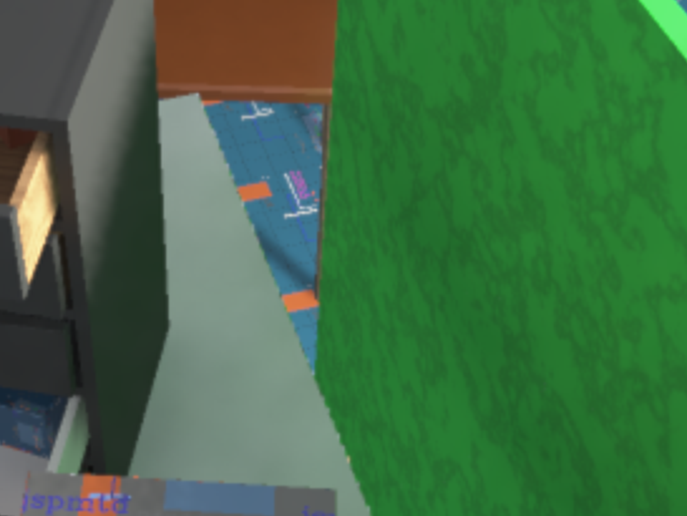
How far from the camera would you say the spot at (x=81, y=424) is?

Roughly 116.4 centimetres from the viewpoint.

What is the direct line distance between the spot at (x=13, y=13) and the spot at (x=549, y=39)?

I get 41.0 centimetres.

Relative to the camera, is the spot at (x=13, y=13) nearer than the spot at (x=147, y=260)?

Yes

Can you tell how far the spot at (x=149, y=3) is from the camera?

Maybe 112.9 centimetres.

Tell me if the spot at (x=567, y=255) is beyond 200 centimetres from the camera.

No

